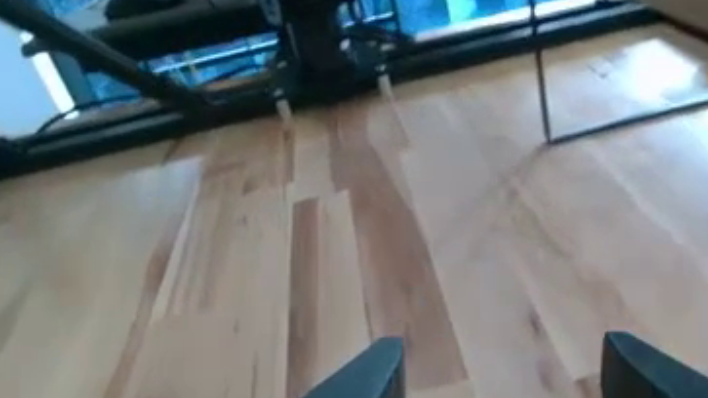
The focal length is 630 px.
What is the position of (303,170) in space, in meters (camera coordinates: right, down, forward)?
(-0.040, -0.023, 0.549)

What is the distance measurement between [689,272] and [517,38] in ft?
1.411

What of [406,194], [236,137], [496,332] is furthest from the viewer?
[236,137]

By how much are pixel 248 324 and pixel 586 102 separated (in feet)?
1.130

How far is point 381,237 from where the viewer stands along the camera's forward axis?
16.64 inches

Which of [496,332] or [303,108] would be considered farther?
[303,108]

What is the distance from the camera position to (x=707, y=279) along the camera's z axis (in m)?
0.302

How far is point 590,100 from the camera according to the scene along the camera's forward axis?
53.6 centimetres

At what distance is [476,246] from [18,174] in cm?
54.1

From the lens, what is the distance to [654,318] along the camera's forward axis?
0.287 metres

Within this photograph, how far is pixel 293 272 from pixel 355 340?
9.0 cm

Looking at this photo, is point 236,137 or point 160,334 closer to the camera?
point 160,334

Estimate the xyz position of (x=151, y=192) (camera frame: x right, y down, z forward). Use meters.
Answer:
(-0.175, -0.004, 0.590)

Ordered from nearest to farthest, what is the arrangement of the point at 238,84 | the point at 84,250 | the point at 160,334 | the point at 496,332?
the point at 496,332
the point at 160,334
the point at 84,250
the point at 238,84

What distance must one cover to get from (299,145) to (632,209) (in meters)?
0.321

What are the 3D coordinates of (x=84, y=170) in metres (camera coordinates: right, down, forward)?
(-0.265, -0.026, 0.680)

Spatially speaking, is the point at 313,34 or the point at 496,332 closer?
the point at 496,332

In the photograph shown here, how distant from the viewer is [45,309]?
0.447 m

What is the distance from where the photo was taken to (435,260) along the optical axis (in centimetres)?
38.1

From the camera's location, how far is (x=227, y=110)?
0.696 m

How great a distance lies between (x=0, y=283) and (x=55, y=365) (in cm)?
14.7

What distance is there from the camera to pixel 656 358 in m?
0.086

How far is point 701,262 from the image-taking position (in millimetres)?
314
